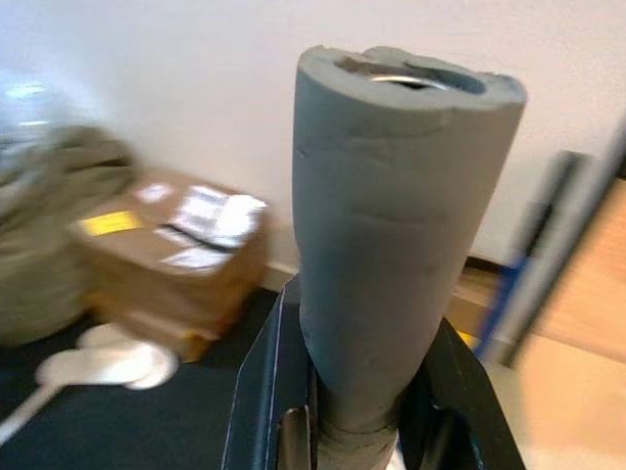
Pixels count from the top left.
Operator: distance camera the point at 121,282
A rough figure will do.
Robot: ~96 centimetres
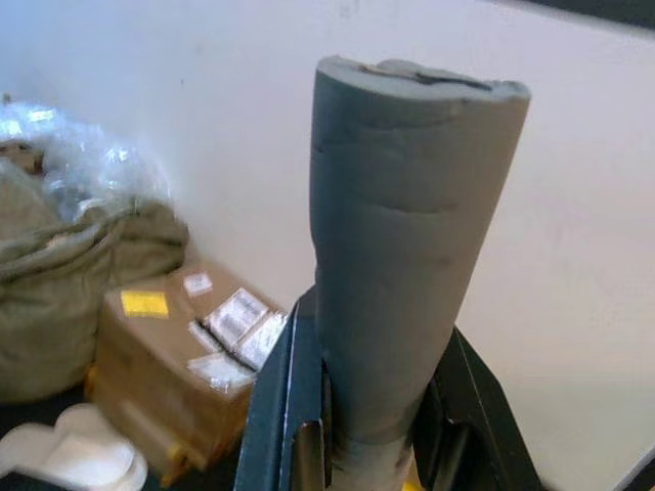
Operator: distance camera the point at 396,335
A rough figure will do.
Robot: ~6 centimetres
